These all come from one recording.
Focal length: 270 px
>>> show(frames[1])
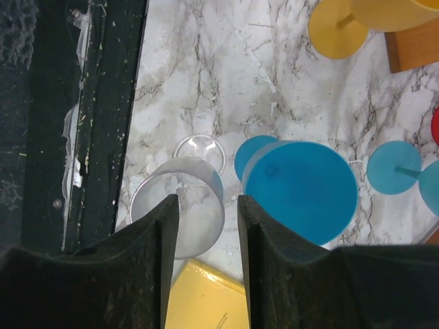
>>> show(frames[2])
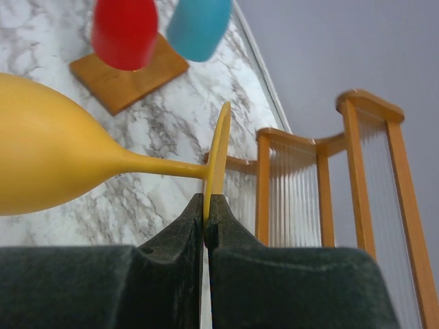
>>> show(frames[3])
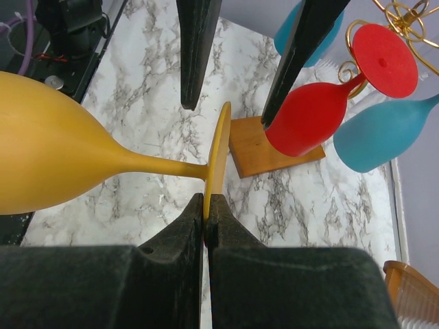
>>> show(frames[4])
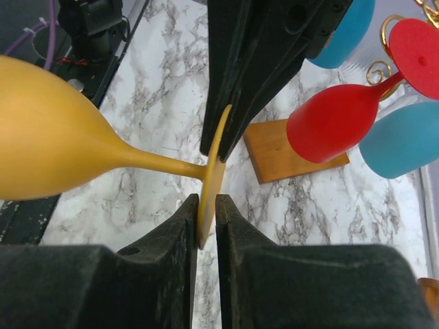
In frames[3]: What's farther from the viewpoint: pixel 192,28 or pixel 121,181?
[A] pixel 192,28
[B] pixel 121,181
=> B
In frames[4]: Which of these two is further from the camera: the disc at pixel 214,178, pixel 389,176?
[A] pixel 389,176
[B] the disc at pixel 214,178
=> A
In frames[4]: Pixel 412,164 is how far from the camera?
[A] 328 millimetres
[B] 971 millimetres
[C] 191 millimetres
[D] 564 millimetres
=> A
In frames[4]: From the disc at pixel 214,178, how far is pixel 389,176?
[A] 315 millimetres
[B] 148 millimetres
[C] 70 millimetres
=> A
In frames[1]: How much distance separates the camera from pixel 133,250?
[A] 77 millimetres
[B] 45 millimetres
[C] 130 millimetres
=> A
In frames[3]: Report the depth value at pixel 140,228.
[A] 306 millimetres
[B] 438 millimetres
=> B
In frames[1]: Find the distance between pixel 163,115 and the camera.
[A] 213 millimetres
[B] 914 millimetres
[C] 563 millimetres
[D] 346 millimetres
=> D
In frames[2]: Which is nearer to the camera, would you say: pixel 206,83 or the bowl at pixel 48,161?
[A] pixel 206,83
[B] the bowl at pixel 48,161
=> B
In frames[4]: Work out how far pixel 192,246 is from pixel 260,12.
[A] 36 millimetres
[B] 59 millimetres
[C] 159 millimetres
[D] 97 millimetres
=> D
